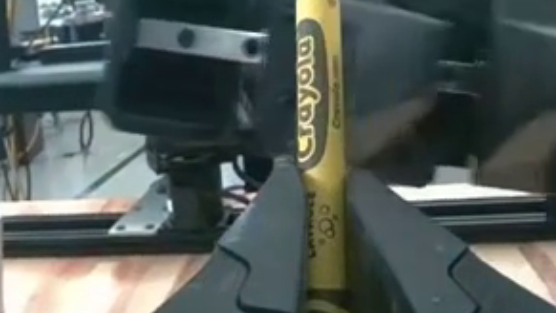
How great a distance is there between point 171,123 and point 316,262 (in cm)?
11.1

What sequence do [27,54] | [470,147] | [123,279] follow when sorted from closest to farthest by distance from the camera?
[470,147] → [123,279] → [27,54]

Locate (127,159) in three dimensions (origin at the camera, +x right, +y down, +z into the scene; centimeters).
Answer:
(-98.6, 1.2, 404.8)

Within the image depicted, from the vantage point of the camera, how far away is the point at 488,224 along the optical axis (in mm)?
588

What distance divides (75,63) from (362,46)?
102.4 centimetres

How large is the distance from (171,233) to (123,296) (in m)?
0.093

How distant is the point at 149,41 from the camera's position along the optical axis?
0.613ft

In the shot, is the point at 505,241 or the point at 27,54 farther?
the point at 27,54

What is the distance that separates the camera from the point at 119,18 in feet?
0.598

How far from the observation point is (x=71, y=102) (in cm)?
96.7

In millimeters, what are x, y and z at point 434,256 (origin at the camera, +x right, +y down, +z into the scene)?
(19, 12, 75)

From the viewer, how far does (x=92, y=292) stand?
0.547 metres

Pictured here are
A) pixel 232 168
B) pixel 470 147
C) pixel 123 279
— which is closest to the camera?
pixel 470 147

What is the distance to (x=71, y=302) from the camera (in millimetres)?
535

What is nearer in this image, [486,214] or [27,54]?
[486,214]

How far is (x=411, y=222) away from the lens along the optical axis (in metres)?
0.086

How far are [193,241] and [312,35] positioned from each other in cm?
52.0

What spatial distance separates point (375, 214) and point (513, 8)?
0.352 ft

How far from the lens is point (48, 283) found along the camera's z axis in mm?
574

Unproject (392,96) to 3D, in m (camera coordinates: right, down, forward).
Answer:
(0.026, -0.014, 0.139)

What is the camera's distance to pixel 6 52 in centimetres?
103.2

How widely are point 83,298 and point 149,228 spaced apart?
107 millimetres

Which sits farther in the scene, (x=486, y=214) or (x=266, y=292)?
(x=486, y=214)
